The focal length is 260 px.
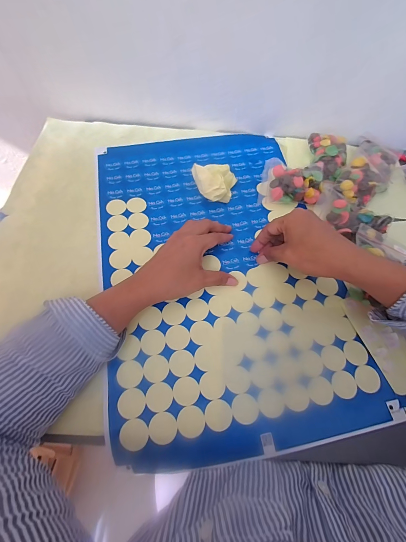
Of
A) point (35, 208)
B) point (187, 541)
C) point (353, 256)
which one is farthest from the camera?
point (35, 208)

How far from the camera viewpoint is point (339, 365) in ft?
1.003

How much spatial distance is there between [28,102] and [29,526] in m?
0.592

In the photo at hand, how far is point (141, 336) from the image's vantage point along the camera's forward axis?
0.311 meters

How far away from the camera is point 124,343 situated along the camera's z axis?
11.91 inches

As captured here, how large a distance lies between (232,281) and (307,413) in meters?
0.173

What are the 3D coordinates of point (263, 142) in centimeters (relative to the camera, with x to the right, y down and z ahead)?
(11.1, -23.5, 46.9)

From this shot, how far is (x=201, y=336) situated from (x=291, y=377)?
11.4 centimetres

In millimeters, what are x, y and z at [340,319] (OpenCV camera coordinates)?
(179, 62, 332)

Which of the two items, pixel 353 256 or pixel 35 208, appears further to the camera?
pixel 35 208

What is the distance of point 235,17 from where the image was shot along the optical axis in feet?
1.534

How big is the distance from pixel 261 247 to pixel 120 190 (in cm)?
23.8

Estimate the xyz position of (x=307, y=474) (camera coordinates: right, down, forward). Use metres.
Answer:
(0.104, 0.201, 0.253)

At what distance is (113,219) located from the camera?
0.382 metres

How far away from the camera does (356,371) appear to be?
0.304 m

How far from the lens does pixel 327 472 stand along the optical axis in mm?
259

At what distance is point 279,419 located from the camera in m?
0.278

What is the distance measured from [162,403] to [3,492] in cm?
13.9

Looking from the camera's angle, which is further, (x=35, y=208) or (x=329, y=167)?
(x=329, y=167)

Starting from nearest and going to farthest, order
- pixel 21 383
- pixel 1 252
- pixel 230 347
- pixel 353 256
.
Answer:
pixel 21 383
pixel 353 256
pixel 230 347
pixel 1 252

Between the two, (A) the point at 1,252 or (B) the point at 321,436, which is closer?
(B) the point at 321,436

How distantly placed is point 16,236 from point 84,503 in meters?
0.882

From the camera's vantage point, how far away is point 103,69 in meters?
0.412
